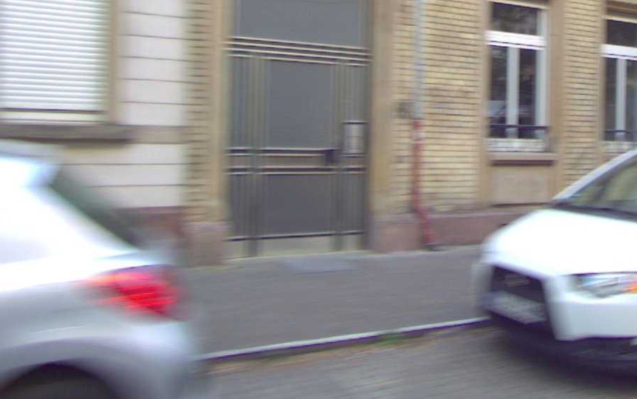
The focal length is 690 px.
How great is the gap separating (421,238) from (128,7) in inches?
163

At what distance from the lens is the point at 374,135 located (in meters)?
8.51

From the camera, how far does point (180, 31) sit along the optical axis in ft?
25.0

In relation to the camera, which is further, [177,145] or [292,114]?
[292,114]

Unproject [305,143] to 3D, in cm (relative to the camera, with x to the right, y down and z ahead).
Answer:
(-13, -65, 839)

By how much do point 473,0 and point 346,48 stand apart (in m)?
1.90

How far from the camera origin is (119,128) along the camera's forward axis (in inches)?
292

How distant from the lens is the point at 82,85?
7498 millimetres

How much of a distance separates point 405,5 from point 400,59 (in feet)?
2.16

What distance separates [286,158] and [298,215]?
0.67m

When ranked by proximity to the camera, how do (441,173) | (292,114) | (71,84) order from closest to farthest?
(71,84) → (292,114) → (441,173)

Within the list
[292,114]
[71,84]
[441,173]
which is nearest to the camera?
[71,84]

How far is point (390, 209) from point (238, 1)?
9.66 ft

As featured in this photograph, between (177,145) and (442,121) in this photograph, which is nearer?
(177,145)

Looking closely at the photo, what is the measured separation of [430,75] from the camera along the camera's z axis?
28.4ft

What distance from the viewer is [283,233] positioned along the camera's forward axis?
8400 millimetres

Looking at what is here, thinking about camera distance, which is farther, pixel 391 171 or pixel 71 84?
pixel 391 171

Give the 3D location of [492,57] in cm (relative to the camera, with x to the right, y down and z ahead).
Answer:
(375, -294, 1455)

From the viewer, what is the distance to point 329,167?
334 inches

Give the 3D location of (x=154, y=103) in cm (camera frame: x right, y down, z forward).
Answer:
(-168, -98, 763)

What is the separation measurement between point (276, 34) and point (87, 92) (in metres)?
2.07

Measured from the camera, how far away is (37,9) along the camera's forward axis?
24.0ft

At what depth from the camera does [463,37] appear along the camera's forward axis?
881 centimetres
